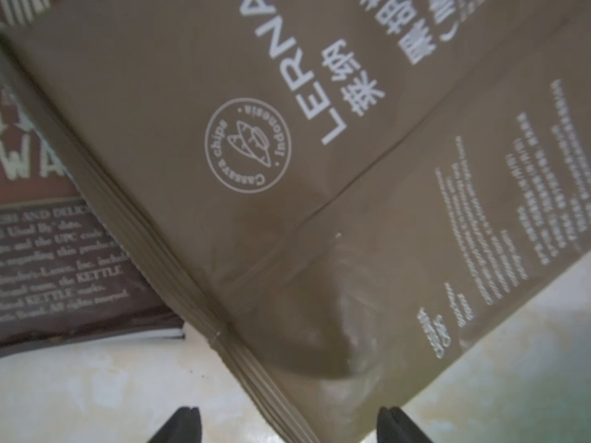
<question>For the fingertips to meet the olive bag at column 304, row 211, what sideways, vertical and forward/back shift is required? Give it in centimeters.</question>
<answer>Go 0.8 centimetres right, 5.8 centimetres up and 2.9 centimetres forward.</answer>
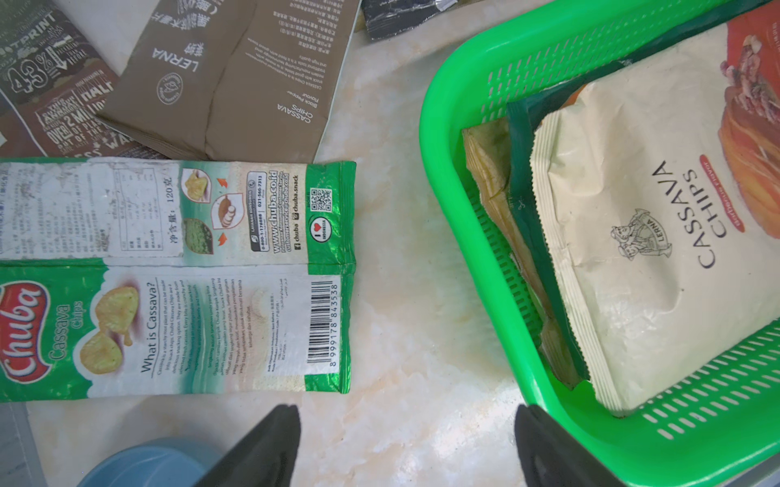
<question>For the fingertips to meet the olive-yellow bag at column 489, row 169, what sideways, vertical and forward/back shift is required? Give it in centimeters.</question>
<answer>Go 6.9 centimetres right, 4.9 centimetres up and 14.8 centimetres forward.</answer>
